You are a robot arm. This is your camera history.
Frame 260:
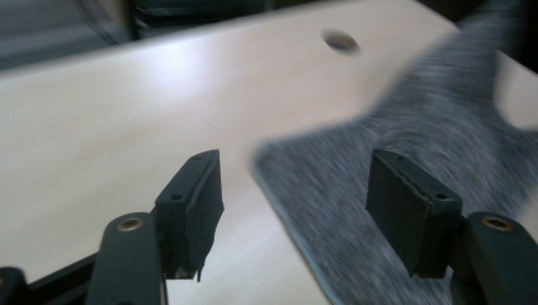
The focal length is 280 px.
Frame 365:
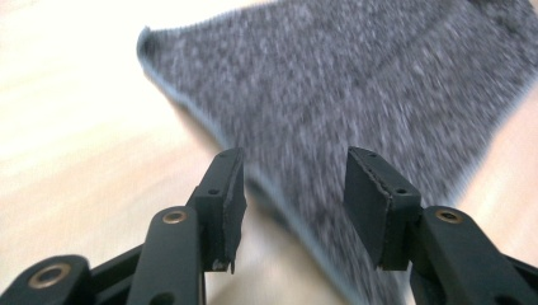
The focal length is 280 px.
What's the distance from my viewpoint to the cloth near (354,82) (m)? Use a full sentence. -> As far as I can tell, the cloth near (354,82) is 0.179 metres from the camera.
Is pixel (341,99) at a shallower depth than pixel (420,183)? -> nope
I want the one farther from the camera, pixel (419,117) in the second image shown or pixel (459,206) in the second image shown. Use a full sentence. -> Out of pixel (419,117) in the second image shown and pixel (459,206) in the second image shown, the one further from the camera is pixel (419,117) in the second image shown.
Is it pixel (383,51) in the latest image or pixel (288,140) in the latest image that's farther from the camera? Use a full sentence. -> Between pixel (383,51) in the latest image and pixel (288,140) in the latest image, the greater distance from the camera belongs to pixel (383,51) in the latest image.
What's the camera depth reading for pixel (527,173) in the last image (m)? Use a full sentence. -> The photo places pixel (527,173) in the last image at a depth of 0.162 metres.
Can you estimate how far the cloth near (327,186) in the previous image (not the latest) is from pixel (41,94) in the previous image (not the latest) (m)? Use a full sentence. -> The estimated distance from the cloth near (327,186) in the previous image (not the latest) to pixel (41,94) in the previous image (not the latest) is 0.255 metres.
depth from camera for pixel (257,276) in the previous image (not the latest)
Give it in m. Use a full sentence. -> The photo places pixel (257,276) in the previous image (not the latest) at a depth of 0.180 metres.
